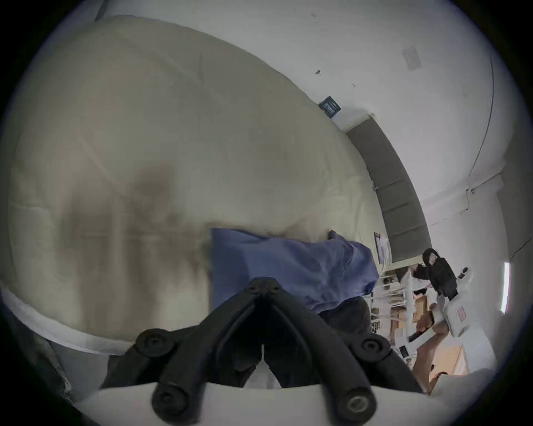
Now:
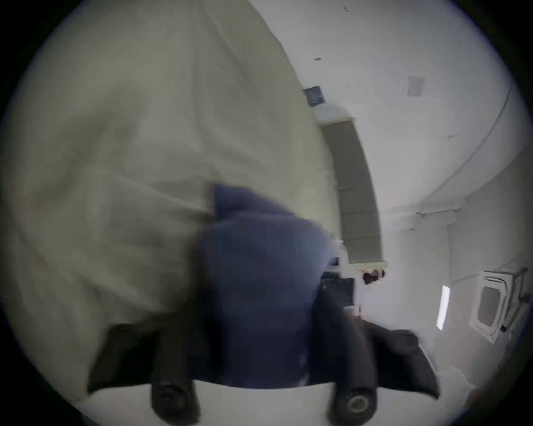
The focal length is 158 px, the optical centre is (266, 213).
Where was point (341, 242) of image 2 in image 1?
[387, 241]
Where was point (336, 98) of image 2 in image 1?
[350, 101]
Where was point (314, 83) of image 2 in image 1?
[324, 95]
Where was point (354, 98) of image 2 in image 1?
[365, 96]
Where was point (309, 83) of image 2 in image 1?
[320, 96]
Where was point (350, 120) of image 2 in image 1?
[370, 117]
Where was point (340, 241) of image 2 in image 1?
[386, 239]
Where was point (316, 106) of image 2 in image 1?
[334, 115]
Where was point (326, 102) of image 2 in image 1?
[342, 108]
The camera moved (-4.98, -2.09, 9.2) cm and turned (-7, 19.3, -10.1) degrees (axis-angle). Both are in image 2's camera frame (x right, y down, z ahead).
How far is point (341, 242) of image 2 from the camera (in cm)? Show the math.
Same point in image 1: (387, 241)
Lens distortion: too large to triangulate
Depth by eye ≈ 87.6 cm
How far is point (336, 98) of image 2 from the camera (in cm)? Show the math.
Same point in image 1: (350, 101)
Lens distortion: too large to triangulate
Depth by eye ≈ 94.1 cm
